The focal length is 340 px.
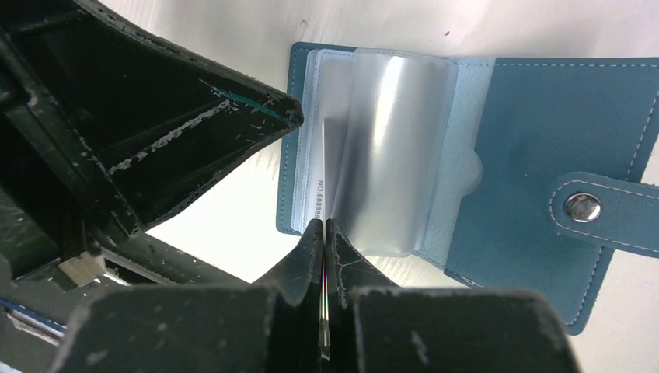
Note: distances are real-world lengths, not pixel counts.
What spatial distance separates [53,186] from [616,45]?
221mm

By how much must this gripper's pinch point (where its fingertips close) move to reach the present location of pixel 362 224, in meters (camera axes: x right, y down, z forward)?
(0.019, 0.001, 0.015)

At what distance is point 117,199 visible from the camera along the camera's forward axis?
9.8cm

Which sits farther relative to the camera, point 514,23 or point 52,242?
point 514,23

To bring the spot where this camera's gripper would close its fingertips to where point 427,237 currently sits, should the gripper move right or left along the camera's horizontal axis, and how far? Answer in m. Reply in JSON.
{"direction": "right", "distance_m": 0.054}

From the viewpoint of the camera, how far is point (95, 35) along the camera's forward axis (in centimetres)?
9.0

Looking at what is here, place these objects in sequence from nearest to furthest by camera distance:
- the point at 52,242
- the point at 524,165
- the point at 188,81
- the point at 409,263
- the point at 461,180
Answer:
the point at 52,242 → the point at 188,81 → the point at 524,165 → the point at 461,180 → the point at 409,263

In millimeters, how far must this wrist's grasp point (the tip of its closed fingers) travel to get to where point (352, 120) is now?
51

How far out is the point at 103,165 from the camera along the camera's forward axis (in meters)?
0.094

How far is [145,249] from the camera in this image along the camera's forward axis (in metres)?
0.221

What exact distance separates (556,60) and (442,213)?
0.080 meters

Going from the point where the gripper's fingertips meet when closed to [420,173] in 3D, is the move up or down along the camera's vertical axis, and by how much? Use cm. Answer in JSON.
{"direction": "up", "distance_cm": 2.3}

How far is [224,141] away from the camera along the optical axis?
12.7cm

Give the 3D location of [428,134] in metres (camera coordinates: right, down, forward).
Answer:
(0.047, -0.025, 0.156)

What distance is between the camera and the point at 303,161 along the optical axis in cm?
18.5

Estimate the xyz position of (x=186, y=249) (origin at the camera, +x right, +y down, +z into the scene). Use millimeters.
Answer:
(-90, 39, 212)

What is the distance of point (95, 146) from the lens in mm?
94

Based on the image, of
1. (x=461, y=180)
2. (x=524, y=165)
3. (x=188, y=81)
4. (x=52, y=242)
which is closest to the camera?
(x=52, y=242)

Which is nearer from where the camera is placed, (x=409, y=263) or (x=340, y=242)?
(x=340, y=242)

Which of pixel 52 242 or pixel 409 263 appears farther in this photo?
pixel 409 263

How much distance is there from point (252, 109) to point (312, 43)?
0.062 meters

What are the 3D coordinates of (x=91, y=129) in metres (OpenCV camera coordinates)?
(-0.068, -0.017, 0.096)

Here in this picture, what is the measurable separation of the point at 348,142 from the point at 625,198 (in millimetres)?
105

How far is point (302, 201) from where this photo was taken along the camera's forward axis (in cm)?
19.1

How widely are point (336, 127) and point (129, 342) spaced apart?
142 millimetres

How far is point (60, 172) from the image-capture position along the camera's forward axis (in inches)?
3.40

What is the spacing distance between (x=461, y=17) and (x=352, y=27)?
0.169 ft
